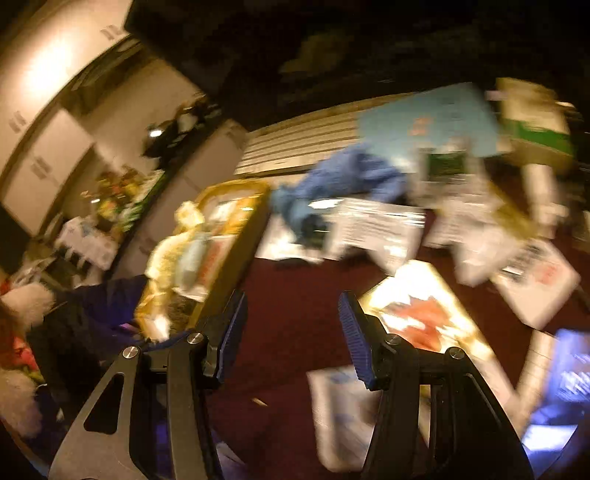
What distance separates the surface at 219,188 from the blue cloth at 350,174? [cm] ~25.1 cm
For this photo, is the pale keyboard at 302,148 or the blue cloth at 350,174 closer to the camera? the blue cloth
is the surface at 219,188 behind the tray at 254,222 depth-wise yep
Roughly how much farther back than the surface at 368,76 is the surface at 243,173? [cm] ~15.8 cm
Determine whether the surface at 328,367 is located at a distance greater than 30 cm from the camera. nope
What is the true 3D distance from the surface at 243,173 to the tray at 254,222? [cm] ~15.1 cm
From the pale keyboard at 302,148, how far is the surface at 267,163? [cm] ~6.9 cm
